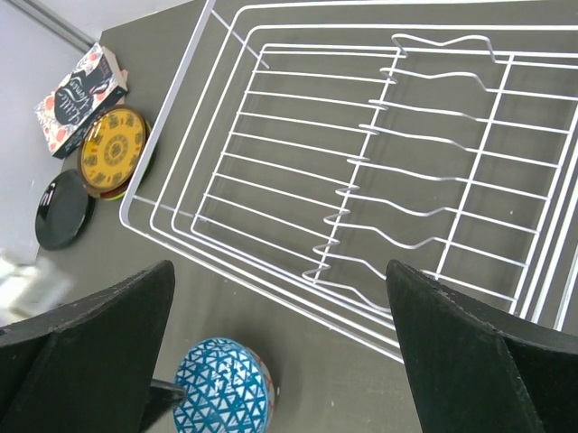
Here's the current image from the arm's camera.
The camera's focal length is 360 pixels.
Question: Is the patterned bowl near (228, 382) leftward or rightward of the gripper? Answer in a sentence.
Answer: I'm going with left.

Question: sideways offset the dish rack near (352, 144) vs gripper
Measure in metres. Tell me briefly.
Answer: 0.078m right.

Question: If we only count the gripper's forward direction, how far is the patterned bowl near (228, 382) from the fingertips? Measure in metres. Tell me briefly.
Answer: Looks like 0.015m.

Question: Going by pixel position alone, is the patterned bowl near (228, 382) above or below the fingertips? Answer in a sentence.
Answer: The patterned bowl near (228, 382) appears below the fingertips in the camera image.

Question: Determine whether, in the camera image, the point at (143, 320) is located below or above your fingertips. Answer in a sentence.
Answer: In the camera image, the point at (143, 320) is below the fingertips.

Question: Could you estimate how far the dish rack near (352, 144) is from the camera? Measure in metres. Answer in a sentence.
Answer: The depth is 0.411m.

